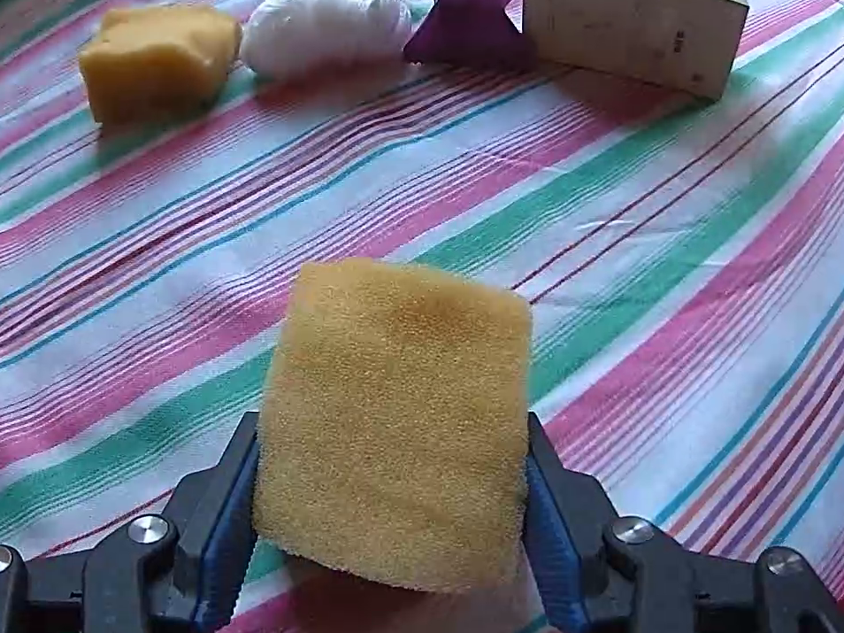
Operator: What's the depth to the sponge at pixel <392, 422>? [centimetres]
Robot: roughly 9.5 centimetres
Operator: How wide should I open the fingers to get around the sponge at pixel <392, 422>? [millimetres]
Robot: roughly 50 millimetres
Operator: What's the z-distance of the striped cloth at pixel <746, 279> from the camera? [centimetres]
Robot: roughly 15.7 centimetres
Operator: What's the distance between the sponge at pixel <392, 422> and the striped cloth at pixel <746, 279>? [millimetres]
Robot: roughly 139 millimetres
